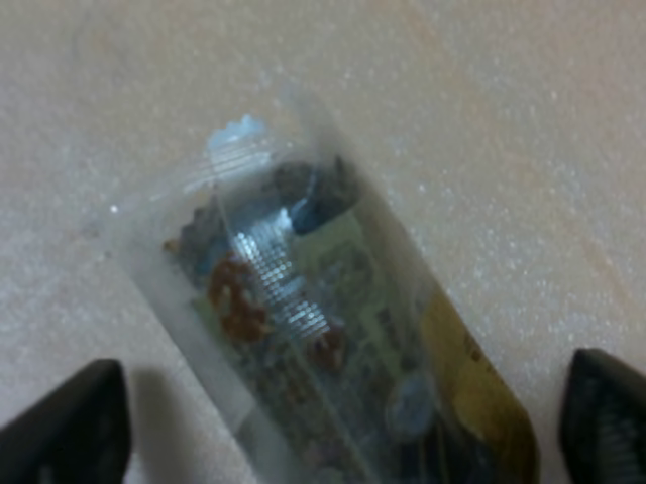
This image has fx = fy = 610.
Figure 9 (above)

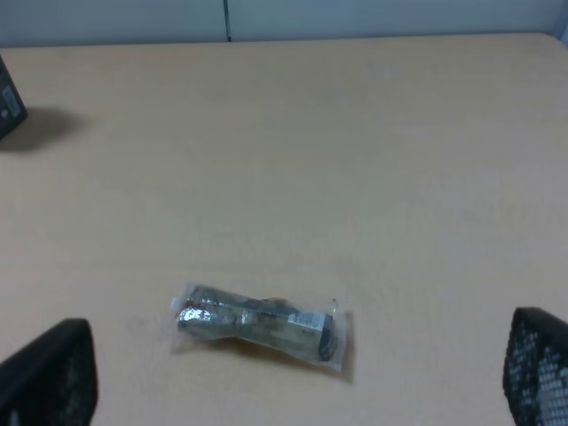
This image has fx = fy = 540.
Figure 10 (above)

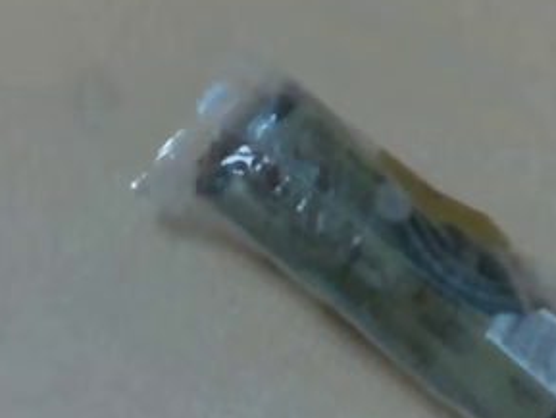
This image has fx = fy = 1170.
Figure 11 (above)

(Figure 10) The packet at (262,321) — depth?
0.375 metres
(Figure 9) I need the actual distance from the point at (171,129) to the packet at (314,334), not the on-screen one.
0.054 metres
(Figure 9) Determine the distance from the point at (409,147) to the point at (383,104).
0.010 metres
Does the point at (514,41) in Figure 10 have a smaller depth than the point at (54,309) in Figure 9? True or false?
false
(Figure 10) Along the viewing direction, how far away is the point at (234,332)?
0.375 metres
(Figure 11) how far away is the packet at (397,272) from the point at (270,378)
0.052 metres
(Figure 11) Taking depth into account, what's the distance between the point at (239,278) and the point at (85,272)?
0.040 metres
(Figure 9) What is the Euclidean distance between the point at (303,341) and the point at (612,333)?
0.079 metres
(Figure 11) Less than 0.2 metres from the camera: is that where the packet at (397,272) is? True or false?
false
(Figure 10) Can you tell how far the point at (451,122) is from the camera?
0.570 metres
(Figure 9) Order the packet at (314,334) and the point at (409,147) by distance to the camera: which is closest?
the packet at (314,334)
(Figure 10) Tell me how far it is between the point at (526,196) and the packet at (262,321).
0.285 metres
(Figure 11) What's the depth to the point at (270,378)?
0.307 metres
